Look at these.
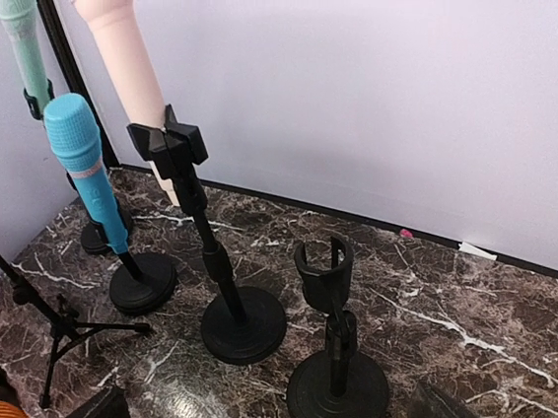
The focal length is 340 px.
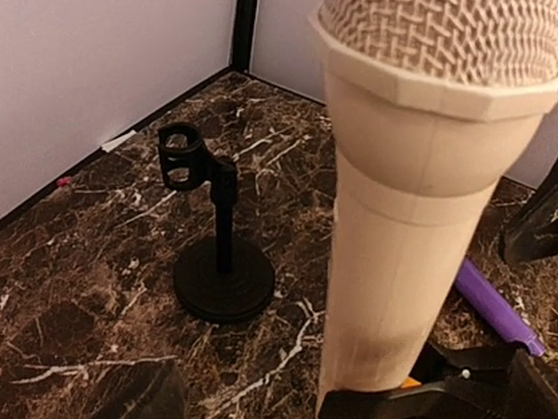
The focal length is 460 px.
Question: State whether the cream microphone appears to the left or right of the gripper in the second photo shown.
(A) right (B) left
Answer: A

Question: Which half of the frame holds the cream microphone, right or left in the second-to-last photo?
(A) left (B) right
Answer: A

